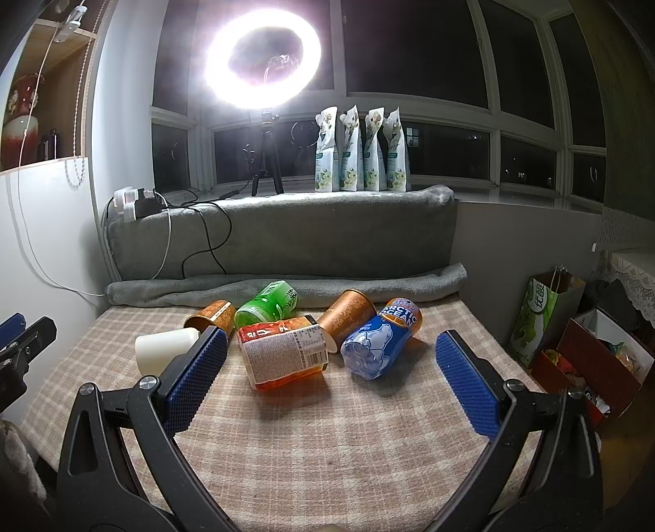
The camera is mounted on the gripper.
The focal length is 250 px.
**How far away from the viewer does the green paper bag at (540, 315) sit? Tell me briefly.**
The camera is 46.7cm from the green paper bag at (540, 315).

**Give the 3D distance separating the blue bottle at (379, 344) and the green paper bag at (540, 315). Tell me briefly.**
About 52.6cm apart.

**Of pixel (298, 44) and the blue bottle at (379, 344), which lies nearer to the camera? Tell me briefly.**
Closer: the blue bottle at (379, 344)

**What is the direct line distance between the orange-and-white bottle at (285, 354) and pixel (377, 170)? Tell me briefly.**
Somewhere around 49.7cm.

